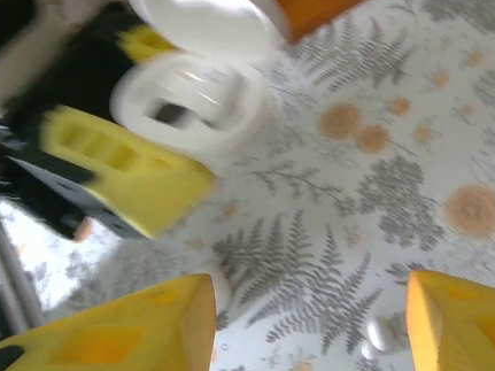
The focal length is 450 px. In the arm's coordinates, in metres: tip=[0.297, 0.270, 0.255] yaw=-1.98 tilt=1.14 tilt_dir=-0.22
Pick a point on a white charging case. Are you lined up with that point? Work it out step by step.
White charging case: pixel (214, 12)
Spot straight below the gripper: below the picture
Error right in the picture ≈ -0.032 m
Error up in the picture ≈ 0.103 m
Picture right, in the arm's axes = (cos(yaw), sin(yaw)) = (cos(-1.98), sin(-1.98)) = (-0.398, -0.917)
Picture up, in the arm's axes = (-sin(yaw), cos(yaw)) = (0.917, -0.398)
Move = error right · picture right + error up · picture up = -0.032 · (-0.398, -0.917) + 0.103 · (0.917, -0.398) = (0.107, -0.012) m
New position = tip + move = (0.297, 0.270) + (0.107, -0.012) = (0.404, 0.258) m
Length of the move = √(0.107² + (-0.012)²) = 0.108 m
Lined up (within 0.02 m)? 0.108 ≥ 0.02, so no
